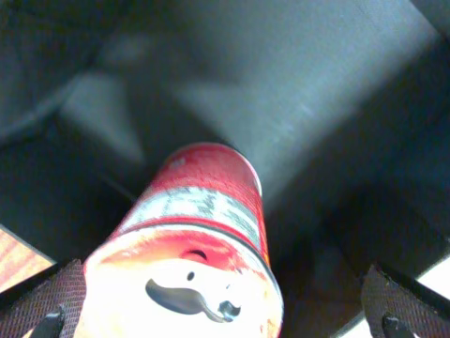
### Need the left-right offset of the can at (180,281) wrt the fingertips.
left by 0.5 inches

